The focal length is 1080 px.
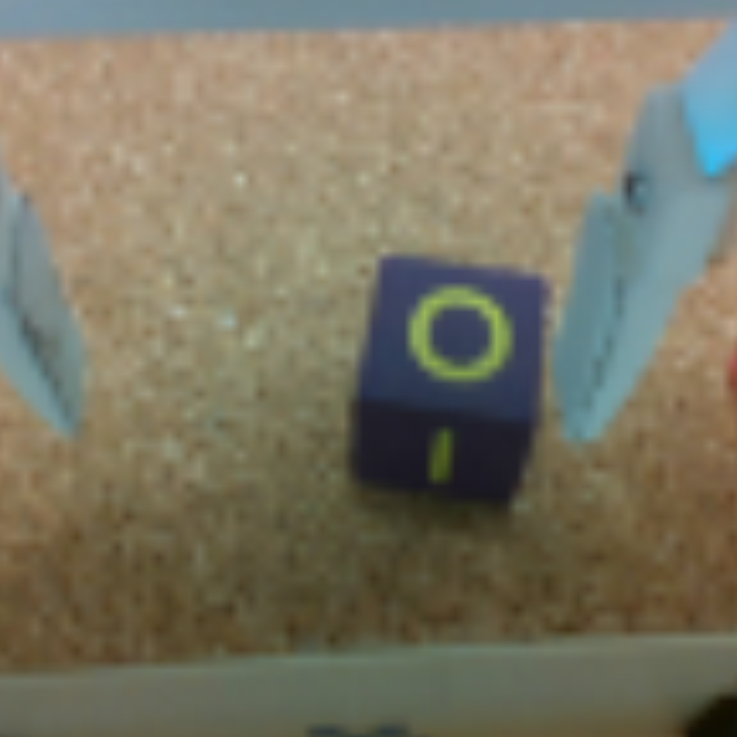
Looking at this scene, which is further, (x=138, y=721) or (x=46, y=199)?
(x=46, y=199)

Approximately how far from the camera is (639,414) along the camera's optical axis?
0.781 ft

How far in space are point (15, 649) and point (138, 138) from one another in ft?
0.45

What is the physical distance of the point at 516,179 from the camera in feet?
0.91

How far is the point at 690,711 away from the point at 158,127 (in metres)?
0.20

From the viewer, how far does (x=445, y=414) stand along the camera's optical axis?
0.20m

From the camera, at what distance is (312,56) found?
300mm

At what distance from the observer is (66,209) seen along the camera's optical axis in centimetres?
26.6

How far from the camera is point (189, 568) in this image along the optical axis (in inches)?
8.45

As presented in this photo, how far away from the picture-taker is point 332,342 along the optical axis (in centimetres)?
24.6

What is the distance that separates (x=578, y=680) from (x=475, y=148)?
13.5cm

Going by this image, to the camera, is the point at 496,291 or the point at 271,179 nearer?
the point at 496,291

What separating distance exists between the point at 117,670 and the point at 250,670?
2.6 cm

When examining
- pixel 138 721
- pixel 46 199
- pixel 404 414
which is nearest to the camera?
pixel 404 414

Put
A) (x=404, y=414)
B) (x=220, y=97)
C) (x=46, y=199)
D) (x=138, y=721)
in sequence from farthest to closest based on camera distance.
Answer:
(x=220, y=97)
(x=46, y=199)
(x=138, y=721)
(x=404, y=414)

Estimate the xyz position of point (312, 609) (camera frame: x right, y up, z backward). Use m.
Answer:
(-0.011, -0.047, -0.211)

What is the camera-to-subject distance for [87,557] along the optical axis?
21.5 centimetres

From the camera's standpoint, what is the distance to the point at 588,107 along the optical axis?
0.29m

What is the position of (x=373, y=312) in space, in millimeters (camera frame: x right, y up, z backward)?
(1, 11, -209)

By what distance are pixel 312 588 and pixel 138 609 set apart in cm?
3.4

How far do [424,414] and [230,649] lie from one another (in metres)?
0.06

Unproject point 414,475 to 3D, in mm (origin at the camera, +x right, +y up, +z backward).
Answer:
(9, -22, -220)

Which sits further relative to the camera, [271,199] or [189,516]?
[271,199]
